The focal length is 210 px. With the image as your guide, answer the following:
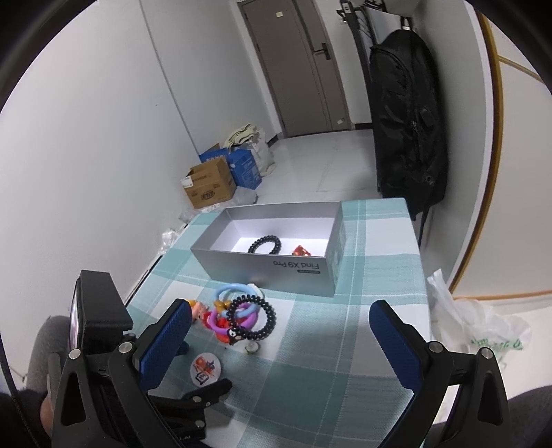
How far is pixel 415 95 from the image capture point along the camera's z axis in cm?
27.0

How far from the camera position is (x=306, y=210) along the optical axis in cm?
27.9

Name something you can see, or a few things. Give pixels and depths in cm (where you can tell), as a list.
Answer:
- badge (206, 369): 18.8 cm
- grey box (269, 265): 22.3 cm
- black bag (407, 114): 29.9 cm
- black bead bracelet (264, 244)

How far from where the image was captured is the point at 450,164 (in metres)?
0.329

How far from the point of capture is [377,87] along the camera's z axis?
33.9 cm

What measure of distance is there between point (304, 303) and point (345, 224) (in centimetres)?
14.6

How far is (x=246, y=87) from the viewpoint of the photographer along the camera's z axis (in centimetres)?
179.5

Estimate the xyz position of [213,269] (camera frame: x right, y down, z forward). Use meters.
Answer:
(-0.093, 0.041, 0.278)

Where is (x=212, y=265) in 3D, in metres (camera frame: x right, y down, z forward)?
(-0.092, 0.036, 0.272)

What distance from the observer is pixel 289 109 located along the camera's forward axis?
2.229m

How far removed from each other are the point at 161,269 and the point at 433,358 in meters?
0.414

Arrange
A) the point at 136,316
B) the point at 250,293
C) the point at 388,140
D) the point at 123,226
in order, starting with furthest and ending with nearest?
the point at 123,226 → the point at 388,140 → the point at 136,316 → the point at 250,293

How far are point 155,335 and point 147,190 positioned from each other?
1.195 m

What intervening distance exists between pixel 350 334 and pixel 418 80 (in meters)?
0.438

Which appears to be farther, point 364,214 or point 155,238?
point 155,238

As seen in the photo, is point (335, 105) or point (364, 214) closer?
point (364, 214)

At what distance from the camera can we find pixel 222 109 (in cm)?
150.8

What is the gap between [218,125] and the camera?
4.902 ft
